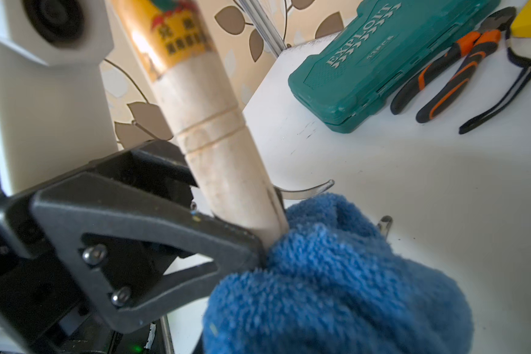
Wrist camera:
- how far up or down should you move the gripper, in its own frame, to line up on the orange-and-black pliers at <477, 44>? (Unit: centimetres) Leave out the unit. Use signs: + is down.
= -11.2
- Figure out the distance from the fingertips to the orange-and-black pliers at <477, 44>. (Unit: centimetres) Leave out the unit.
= 36.1
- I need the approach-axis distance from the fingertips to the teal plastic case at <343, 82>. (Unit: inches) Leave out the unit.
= 10.5
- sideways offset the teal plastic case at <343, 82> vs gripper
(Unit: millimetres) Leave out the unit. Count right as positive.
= 143
